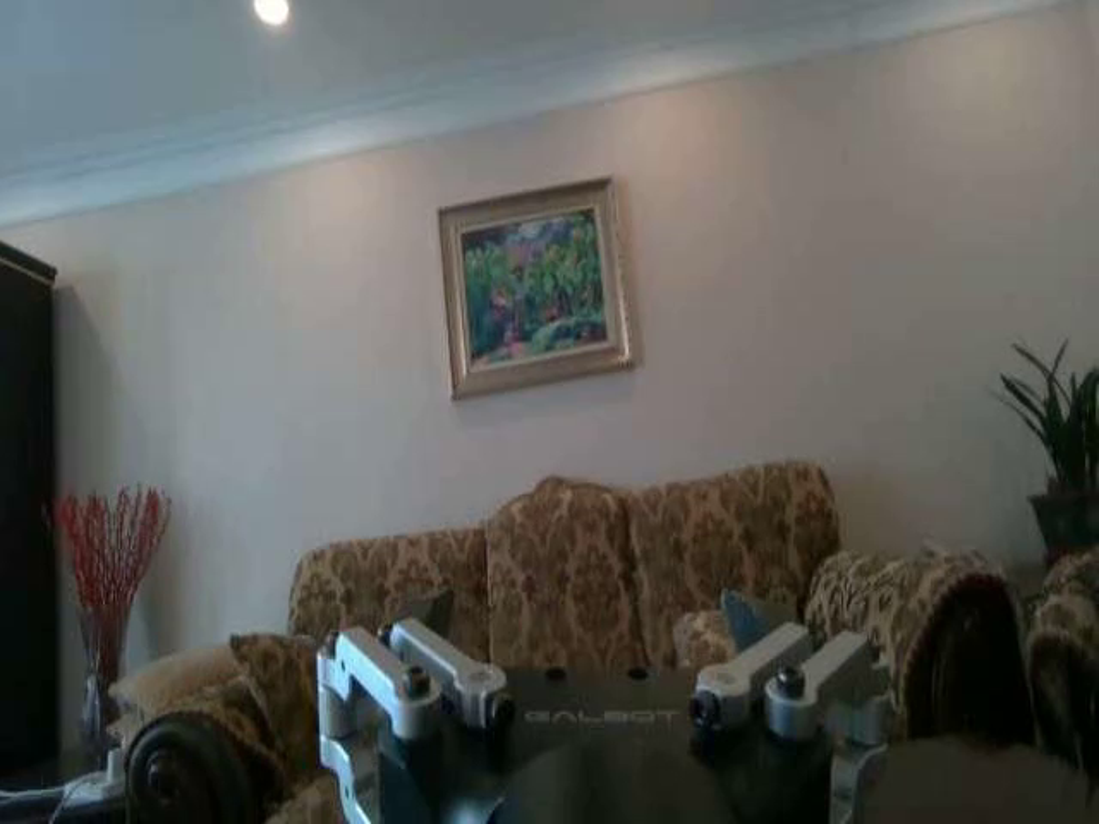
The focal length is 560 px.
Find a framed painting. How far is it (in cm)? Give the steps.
Position in the image: (533, 261)
Edge pixels: (446, 298), (623, 277)
Size in the image = √((623 - 446)² + (298 - 277)²) = 178 px
Physical size ≈ 77.0 cm
Depth = focal length · physical size / size in the image = 560 · 77.0 / 178 = 242.2 cm
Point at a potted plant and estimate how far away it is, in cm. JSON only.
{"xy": [1058, 411], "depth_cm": 210.7}
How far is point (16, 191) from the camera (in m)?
2.604
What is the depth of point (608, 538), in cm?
201.2
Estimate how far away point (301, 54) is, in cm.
230.8
